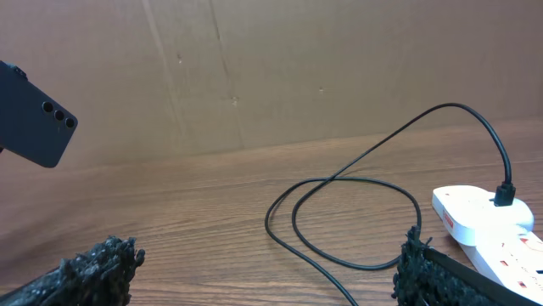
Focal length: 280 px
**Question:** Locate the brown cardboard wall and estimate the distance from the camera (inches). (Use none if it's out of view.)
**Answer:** (x=297, y=68), 22.7 inches

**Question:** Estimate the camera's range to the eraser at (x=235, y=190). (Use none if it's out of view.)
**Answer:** none

